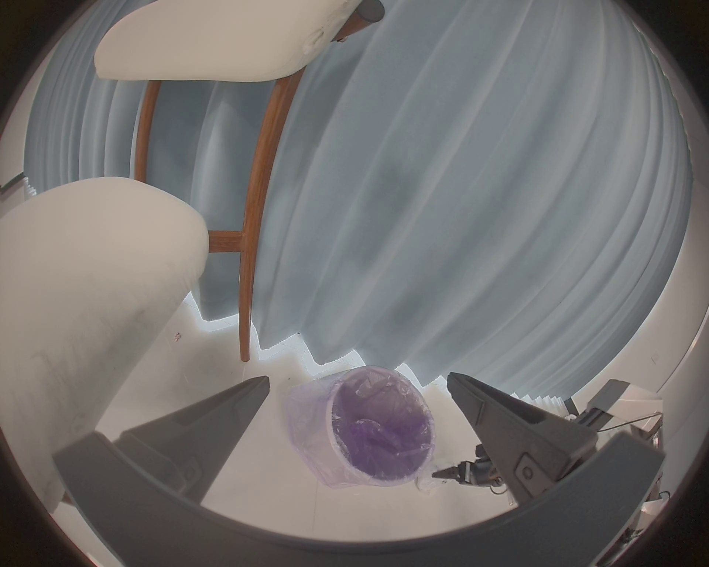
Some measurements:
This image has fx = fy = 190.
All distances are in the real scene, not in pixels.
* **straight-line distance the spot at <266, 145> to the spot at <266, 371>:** 54.9 cm
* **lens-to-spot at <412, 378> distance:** 73.5 cm
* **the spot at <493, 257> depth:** 36.2 cm
